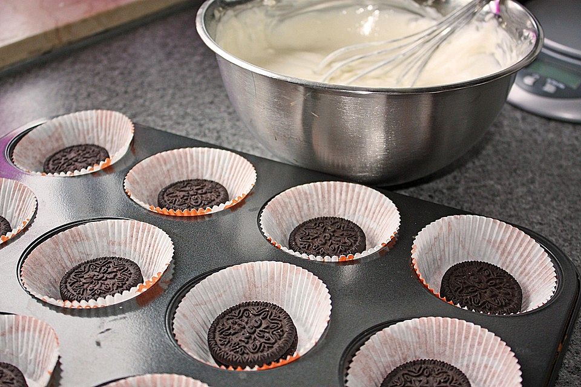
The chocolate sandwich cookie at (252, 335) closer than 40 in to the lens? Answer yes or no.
Yes.
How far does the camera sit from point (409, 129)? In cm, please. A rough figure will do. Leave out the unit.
47
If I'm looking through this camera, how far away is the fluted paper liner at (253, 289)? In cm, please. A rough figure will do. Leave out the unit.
46
